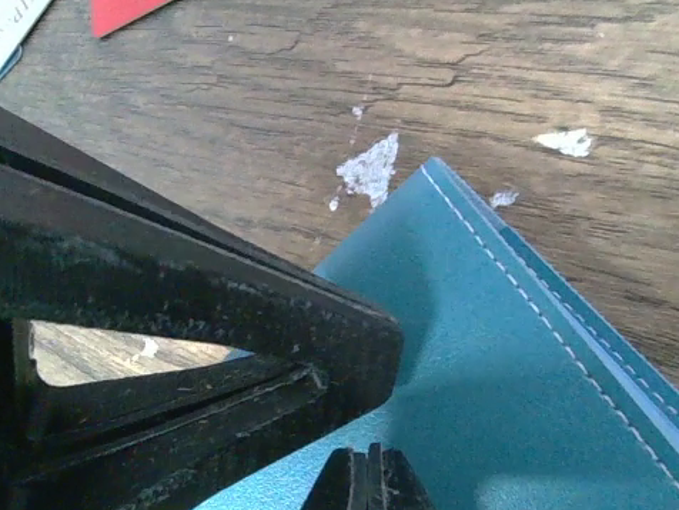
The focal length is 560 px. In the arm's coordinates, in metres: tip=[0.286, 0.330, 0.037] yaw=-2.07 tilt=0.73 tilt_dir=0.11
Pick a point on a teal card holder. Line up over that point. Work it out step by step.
Teal card holder: at (545, 397)
Where the gripper would land: (416, 463)
Error right in the image: about 0.029 m
Error up in the image: about 0.015 m
Image right, in the arm's axes = (cos(yaw), sin(yaw)) = (cos(-2.07), sin(-2.07)) = (-0.479, -0.878)
Image up, in the arm's axes = (-sin(yaw), cos(yaw)) = (0.878, -0.479)
Move = error right * image right + error up * image up = 0.029 * (-0.479, -0.878) + 0.015 * (0.878, -0.479) = (-0.001, -0.033) m
Target = tip + move = (0.286, 0.330) + (-0.001, -0.033) = (0.285, 0.297) m
Distance to move = sqrt((-0.001)^2 + (-0.033)^2) = 0.033 m
Lined up before the move (within 0.02 m)? 0.033 >= 0.02, so no
